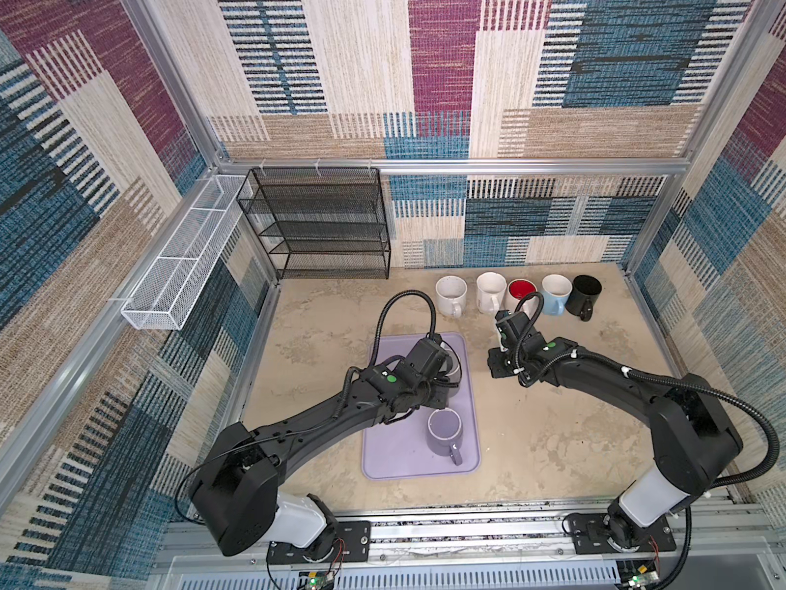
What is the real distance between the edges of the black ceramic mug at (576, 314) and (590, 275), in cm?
12.0
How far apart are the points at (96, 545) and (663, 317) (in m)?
1.378
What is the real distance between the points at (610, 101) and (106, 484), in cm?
126.3
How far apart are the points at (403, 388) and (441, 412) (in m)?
0.277
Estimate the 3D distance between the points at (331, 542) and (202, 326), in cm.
57.8
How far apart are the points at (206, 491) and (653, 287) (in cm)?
122.0
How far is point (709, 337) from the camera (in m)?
0.924
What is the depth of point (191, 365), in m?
0.858
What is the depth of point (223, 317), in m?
0.992
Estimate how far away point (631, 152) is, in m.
0.968
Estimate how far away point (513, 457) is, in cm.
85.0
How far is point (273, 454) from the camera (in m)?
0.438
